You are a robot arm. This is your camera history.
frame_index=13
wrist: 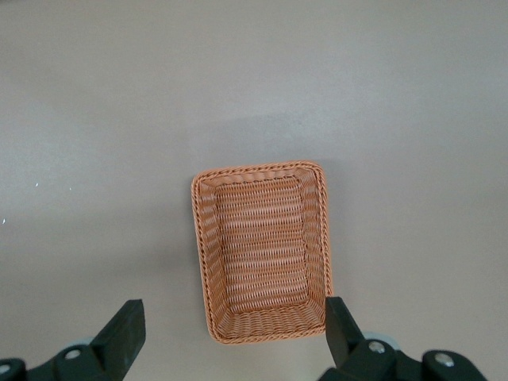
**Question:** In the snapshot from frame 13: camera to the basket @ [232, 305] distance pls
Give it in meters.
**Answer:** 0.644 m

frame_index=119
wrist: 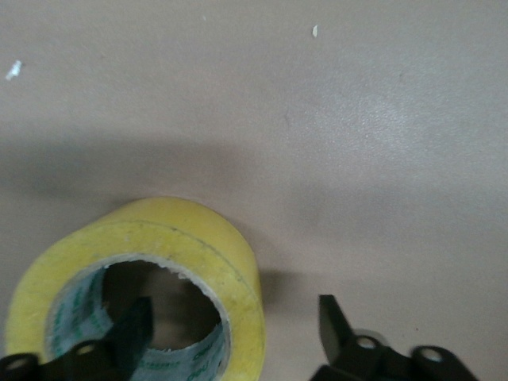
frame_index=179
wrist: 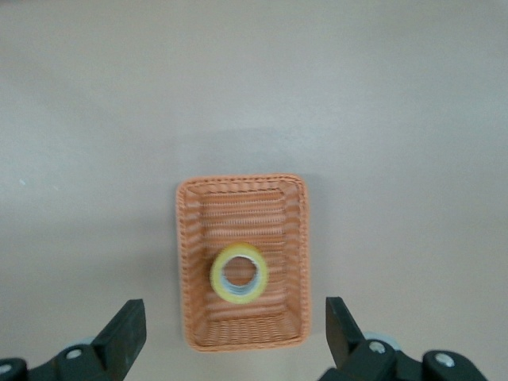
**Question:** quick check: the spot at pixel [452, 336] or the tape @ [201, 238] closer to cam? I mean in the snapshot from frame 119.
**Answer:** the tape @ [201, 238]

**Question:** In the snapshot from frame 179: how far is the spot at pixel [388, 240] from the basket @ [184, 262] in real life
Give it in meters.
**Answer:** 0.428 m

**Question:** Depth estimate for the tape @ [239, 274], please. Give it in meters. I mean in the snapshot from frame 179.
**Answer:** 0.647 m

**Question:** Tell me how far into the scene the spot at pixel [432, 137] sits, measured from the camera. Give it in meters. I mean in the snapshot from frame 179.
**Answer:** 0.643 m

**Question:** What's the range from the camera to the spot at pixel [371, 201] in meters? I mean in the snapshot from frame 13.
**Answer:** 0.626 m

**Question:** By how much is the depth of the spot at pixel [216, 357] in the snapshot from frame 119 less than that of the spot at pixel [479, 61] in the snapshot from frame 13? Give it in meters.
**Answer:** 0.448 m

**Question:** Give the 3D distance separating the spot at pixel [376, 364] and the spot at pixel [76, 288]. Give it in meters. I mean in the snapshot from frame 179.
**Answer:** 0.693 m

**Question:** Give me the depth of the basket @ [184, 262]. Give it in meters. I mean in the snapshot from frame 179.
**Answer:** 0.586 m

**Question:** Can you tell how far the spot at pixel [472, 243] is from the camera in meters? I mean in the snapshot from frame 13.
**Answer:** 0.640 m

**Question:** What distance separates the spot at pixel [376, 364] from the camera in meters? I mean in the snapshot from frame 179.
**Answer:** 0.095 m

